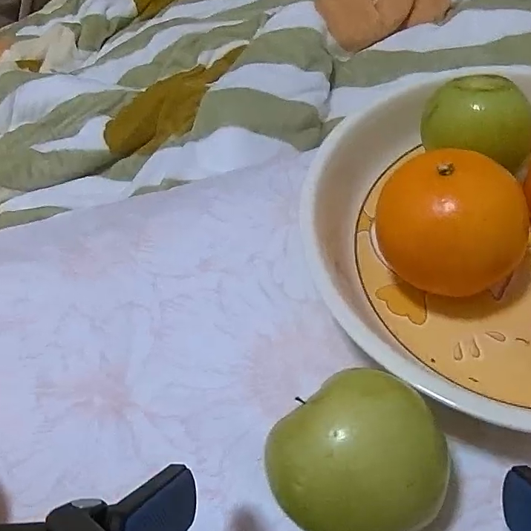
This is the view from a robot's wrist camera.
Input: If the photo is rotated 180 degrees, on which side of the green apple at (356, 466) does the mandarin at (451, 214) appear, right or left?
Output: left
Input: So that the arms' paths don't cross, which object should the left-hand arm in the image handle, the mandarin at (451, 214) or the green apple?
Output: the green apple
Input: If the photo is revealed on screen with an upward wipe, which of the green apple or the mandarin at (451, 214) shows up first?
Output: the green apple
